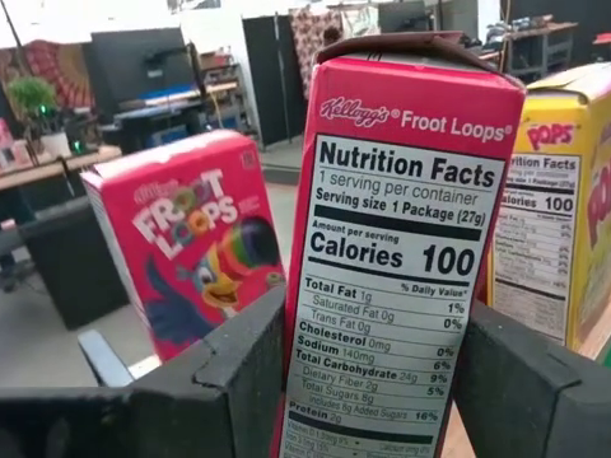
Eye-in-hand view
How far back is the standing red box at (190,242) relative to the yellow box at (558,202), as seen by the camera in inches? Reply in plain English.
The depth of the standing red box at (190,242) exceeds that of the yellow box at (558,202) by 1.0 inches.
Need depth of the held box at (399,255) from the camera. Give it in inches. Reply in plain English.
The z-distance from the camera to the held box at (399,255) is 3.0 inches.
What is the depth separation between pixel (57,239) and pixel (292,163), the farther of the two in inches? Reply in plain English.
Pixel (292,163) sits deeper in the scene than pixel (57,239), by 96.5 inches.
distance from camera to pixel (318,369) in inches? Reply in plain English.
The camera depth at pixel (318,369) is 3.4 inches.
